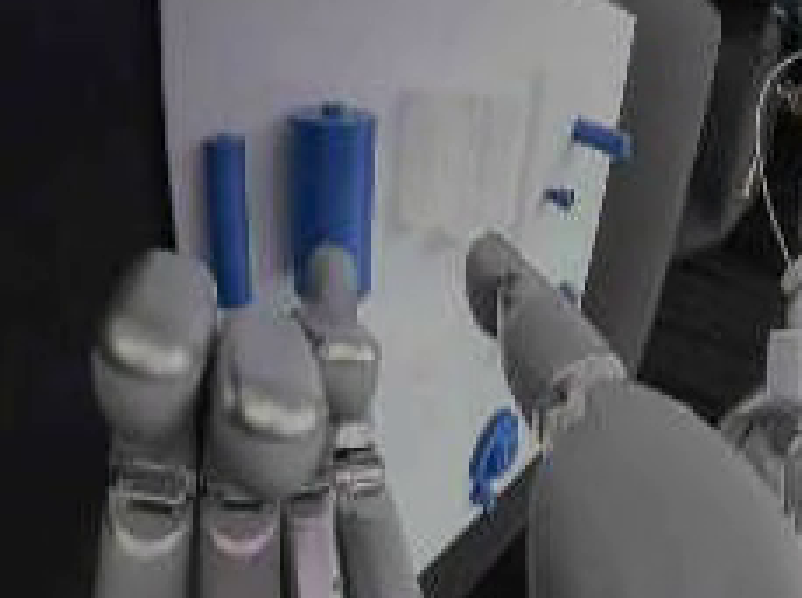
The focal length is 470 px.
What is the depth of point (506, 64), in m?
0.245
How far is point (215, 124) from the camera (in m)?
0.146
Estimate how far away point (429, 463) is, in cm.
34.0
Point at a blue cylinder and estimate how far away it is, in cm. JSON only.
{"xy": [334, 148], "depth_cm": 15.9}
